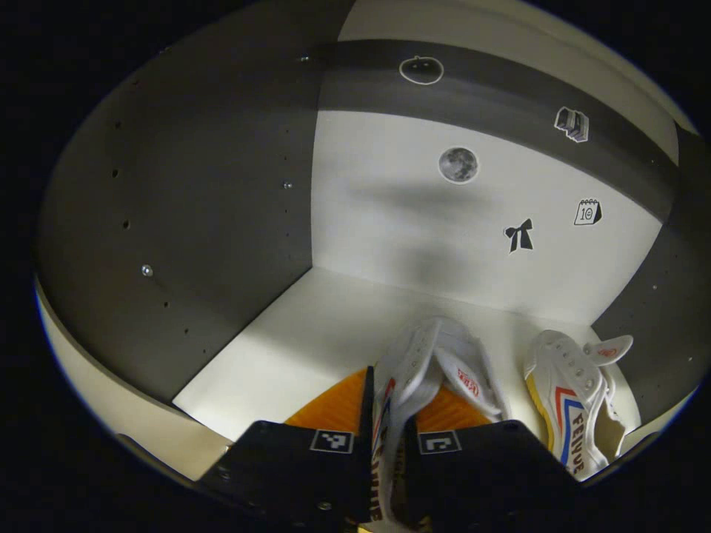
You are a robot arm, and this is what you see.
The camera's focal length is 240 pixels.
Distance from camera to point 211,156: does it exceed 200 millimetres? Return JSON.
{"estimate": false}
does point 452,155 sit further than 500 millimetres away from the lens
Return JSON.
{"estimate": false}
is point 481,224 nearer to camera compared to point 326,96
Return JSON.
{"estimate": false}
does the camera sit more than 100 millimetres from point 349,199
Return JSON.
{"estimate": true}
How long would a straight line from point 349,199 to point 452,155 be, in mm? Return JSON.
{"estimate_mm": 120}
i need the depth for point 492,255
[mm] Return JSON.
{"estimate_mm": 243}
Could you estimate how far point 401,239 is from the camera, in mm? Return JSON.
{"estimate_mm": 265}
Roughly how far is point 492,255 from point 211,156 in the actual scene, in mm? Return JSON.
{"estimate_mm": 293}
